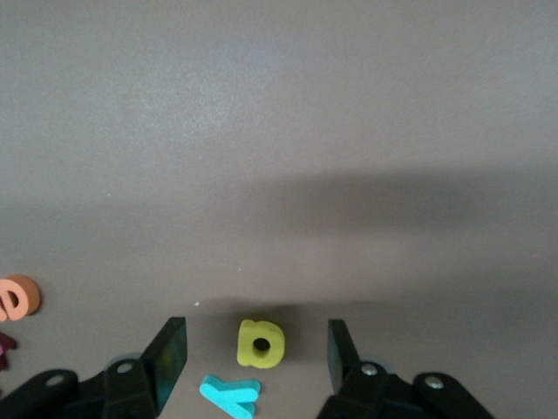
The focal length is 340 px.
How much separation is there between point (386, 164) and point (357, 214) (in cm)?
2.9

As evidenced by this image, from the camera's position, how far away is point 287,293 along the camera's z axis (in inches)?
7.21

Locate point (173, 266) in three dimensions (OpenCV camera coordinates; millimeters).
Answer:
(-59, 31, 186)

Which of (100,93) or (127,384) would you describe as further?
(100,93)

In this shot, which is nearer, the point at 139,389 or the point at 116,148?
the point at 139,389

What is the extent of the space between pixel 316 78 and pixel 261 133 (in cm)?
3.8

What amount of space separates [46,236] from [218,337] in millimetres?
113

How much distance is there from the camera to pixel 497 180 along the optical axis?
0.164 meters

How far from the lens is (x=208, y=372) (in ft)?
0.641

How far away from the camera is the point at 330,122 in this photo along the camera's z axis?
166mm

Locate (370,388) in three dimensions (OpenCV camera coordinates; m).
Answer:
(0.027, 0.054, 0.102)

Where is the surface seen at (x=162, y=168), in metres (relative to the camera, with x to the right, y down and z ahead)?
(-0.062, -0.022, 0.177)

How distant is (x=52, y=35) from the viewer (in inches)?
6.72

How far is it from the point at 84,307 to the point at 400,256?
181 mm

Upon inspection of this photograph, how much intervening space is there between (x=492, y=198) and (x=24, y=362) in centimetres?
28.2

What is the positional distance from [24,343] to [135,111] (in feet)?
0.513

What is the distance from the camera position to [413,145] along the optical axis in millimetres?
164

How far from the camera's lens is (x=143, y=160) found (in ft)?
0.582

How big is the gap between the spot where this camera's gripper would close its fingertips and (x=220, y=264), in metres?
0.043

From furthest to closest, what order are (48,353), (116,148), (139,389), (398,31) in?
(48,353)
(116,148)
(398,31)
(139,389)

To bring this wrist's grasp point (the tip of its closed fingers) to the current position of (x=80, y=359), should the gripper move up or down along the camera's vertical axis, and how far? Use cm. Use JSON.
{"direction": "down", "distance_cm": 2.9}

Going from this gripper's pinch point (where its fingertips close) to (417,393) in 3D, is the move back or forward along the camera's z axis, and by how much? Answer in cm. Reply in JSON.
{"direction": "back", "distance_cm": 6.3}

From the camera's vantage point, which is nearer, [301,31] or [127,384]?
[127,384]

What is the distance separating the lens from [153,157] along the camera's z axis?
6.96 inches

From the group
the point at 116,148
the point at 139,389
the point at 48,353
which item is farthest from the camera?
the point at 48,353

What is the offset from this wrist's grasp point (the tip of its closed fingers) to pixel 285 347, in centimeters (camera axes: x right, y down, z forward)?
(1.3, 1.7, 2.5)

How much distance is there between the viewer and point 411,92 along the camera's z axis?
16.0 cm
